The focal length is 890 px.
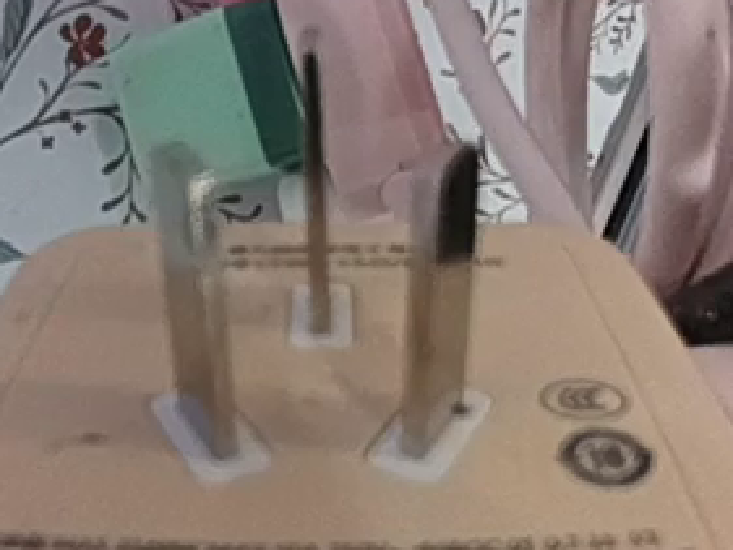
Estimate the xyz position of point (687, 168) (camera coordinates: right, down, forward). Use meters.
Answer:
(0.033, -0.011, 0.087)

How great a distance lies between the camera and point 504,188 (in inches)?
12.85

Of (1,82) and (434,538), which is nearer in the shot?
(434,538)

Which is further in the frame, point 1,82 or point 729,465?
point 1,82

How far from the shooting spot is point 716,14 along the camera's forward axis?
0.082 m

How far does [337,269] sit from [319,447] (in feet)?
0.068

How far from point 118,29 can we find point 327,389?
0.227 metres

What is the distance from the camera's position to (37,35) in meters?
0.241

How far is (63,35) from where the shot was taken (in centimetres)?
24.6

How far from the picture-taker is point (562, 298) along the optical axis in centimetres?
6.7

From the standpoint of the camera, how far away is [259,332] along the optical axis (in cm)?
6.0

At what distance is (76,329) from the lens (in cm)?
6.2

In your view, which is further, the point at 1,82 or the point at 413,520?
the point at 1,82

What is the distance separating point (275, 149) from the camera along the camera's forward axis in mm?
208

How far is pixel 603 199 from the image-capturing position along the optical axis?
1.189 feet

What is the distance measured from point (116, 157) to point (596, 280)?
0.206 m

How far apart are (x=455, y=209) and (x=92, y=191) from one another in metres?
0.211

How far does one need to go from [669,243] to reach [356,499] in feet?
0.188

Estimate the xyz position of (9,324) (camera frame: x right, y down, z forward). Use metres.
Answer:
(-0.026, 0.004, 0.062)

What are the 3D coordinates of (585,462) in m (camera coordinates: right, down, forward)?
(0.013, 0.011, 0.050)
